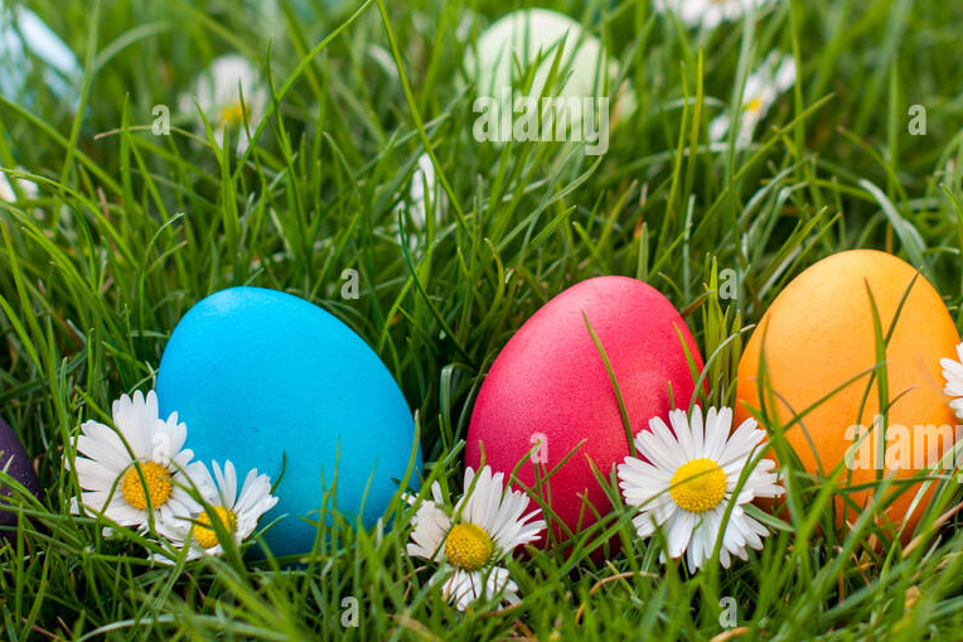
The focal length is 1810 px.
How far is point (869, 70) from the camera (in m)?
0.463
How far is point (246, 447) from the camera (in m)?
0.337
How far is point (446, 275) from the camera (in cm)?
37.5
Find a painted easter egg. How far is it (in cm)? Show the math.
Location: (847, 379)
Edge pixels: (824, 257), (896, 530)
Span in the image = √((896 − 824)² + (530 − 257)²) = 282 px
Actual span ≈ 5.3 cm
Distance = focal length × actual span / span in the image = 1810 × 5.3 / 282 = 34.0 cm
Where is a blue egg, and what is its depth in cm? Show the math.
Location: (289, 406)
Edge pixels: (190, 312), (387, 502)
Span in the image = √((387 − 190)² + (502 − 312)²) = 274 px
Actual span ≈ 5.1 cm
Distance = focal length × actual span / span in the image = 1810 × 5.1 / 274 = 33.7 cm
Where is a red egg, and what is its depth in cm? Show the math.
Location: (579, 395)
Edge pixels: (513, 484), (657, 290)
Span in the image = √((657 − 513)² + (484 − 290)²) = 242 px
Actual span ≈ 4.6 cm
Distance = focal length × actual span / span in the image = 1810 × 4.6 / 242 = 34.4 cm
